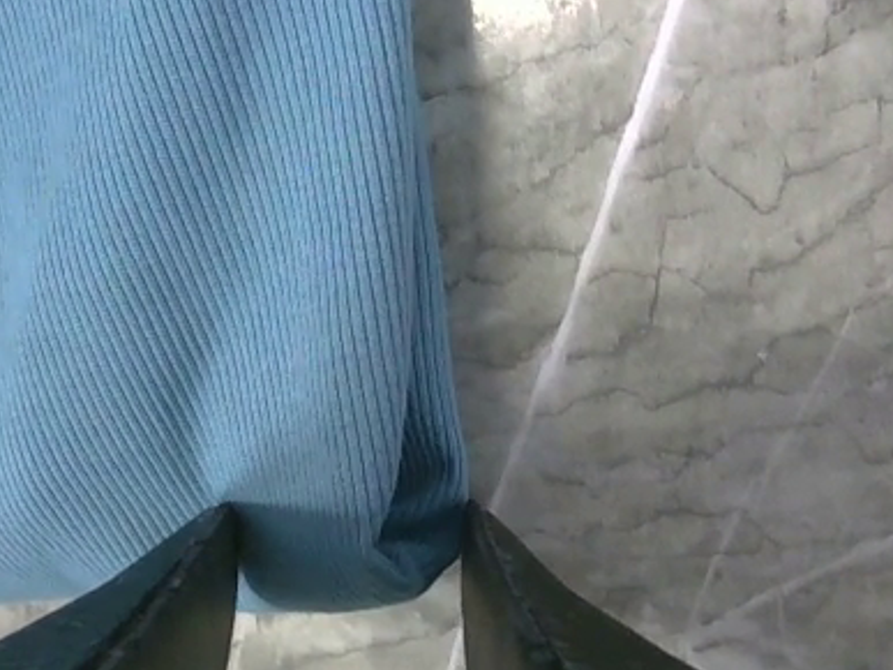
how much further forward from the gripper tips to the ribbed cloth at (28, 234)
Tell me briefly.
Around 3.0 centimetres to go.
how much to nudge the hand left or right for the ribbed cloth
Tell me briefly.
Estimate: 4.9 centimetres left.
